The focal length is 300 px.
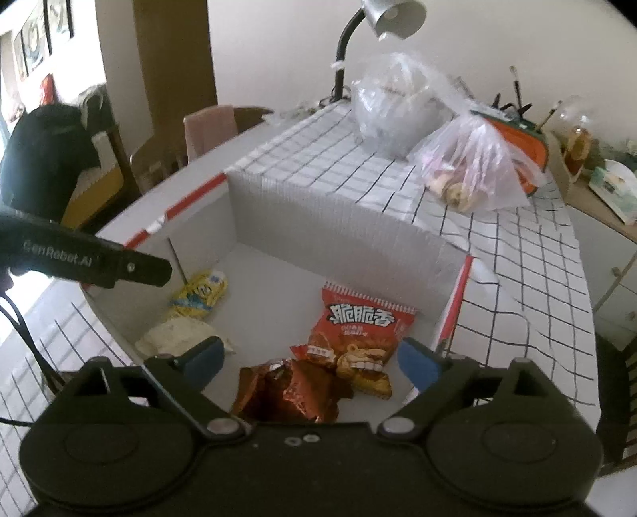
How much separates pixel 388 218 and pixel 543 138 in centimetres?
42.7

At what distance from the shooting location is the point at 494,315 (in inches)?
12.06

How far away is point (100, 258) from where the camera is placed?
10.8cm

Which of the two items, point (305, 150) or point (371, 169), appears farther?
point (305, 150)

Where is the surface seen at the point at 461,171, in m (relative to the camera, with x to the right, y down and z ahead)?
(0.229, -0.140, 0.424)

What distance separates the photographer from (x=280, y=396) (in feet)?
0.679

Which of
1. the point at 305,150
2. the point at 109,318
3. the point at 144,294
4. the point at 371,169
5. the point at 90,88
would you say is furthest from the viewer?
the point at 90,88

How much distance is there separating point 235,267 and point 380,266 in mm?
180

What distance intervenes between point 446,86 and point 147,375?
494 millimetres

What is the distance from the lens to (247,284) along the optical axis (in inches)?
13.49

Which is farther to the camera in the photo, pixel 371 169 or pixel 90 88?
pixel 90 88

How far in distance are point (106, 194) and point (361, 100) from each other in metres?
1.746

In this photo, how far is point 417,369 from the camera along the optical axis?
10.6 cm

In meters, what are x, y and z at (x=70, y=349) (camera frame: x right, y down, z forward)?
(-0.309, 0.109, 0.263)

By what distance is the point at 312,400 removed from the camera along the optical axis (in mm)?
198

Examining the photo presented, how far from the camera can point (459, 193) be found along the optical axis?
439mm

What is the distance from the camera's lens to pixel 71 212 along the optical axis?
4.270 feet
